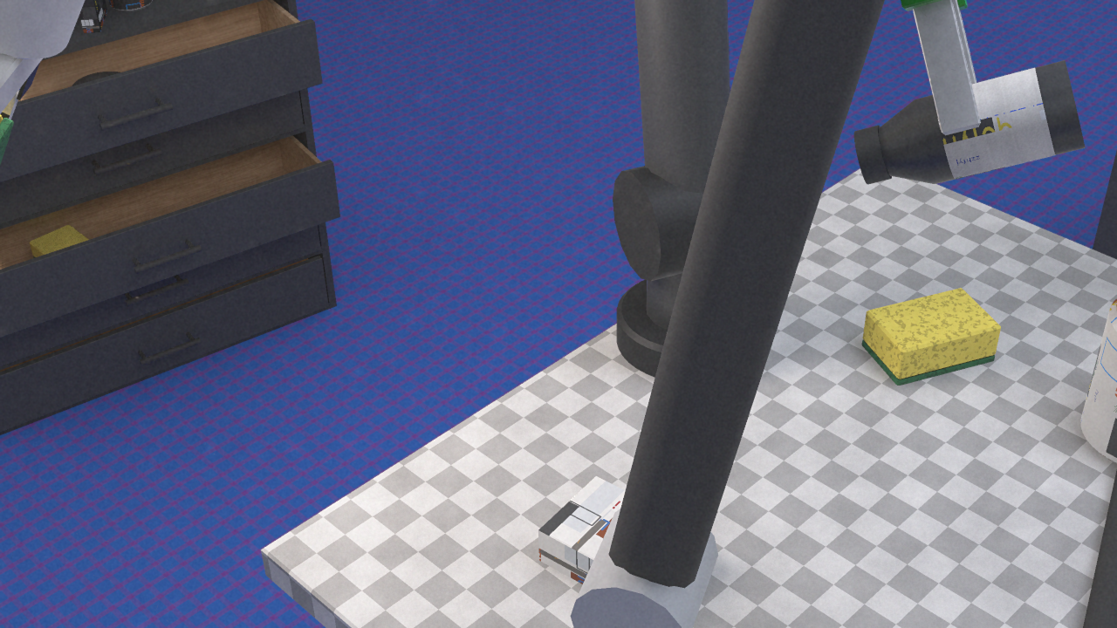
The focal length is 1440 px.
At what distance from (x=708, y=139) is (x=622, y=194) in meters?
0.09

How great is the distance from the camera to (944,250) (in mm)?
1306

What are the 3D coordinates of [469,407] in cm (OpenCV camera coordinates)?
(-15.1, 15.9, 244.6)

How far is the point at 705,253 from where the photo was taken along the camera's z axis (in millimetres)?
671

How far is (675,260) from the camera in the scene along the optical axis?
1091 millimetres

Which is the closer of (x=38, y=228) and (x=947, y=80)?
(x=947, y=80)

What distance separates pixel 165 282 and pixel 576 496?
158.3 centimetres

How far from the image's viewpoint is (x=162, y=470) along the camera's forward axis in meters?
2.33

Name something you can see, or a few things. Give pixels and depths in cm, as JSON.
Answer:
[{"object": "bottle", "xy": [1000, 139], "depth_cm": 73.9}]

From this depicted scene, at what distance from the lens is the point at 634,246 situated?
1125 millimetres

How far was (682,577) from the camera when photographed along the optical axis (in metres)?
0.81

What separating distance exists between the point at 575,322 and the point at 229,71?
0.79m

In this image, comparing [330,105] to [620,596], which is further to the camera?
[330,105]

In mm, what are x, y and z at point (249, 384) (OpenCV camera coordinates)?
(-539, 122, 2507)

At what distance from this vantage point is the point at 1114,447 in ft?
3.49

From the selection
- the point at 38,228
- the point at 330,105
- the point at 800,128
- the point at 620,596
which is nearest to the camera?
the point at 800,128

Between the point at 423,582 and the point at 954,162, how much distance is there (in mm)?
466

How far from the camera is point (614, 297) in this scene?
8.840 ft
